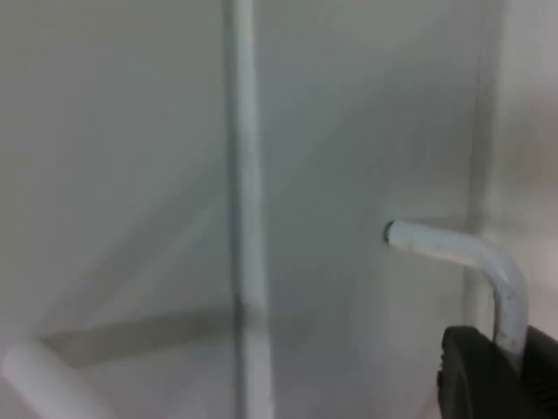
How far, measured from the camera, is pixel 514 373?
0.10m

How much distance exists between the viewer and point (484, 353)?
4.04 inches

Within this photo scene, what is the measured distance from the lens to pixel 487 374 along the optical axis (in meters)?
0.10

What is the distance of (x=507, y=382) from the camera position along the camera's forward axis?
0.09 m

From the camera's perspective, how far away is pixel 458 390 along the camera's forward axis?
105 millimetres

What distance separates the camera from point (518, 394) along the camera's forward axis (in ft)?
0.29

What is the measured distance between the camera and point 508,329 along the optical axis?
110 millimetres

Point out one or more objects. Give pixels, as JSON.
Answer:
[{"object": "white handle", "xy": [488, 263]}]
